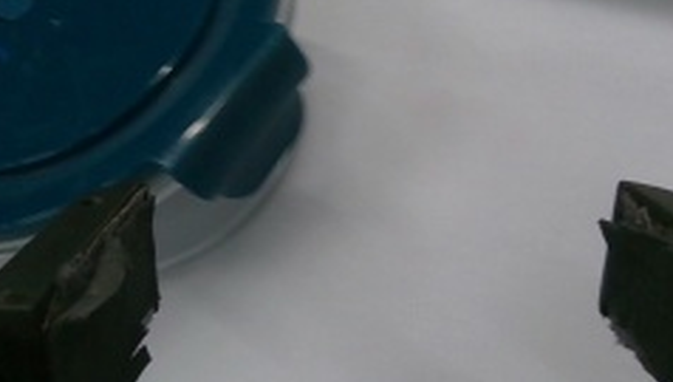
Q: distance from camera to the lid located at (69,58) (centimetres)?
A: 18.1cm.
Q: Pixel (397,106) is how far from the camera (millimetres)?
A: 223mm.
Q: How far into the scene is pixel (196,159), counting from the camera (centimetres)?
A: 15.4cm.
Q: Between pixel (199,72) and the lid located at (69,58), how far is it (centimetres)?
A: 4.7cm.
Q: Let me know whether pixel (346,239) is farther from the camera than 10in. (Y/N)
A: N.
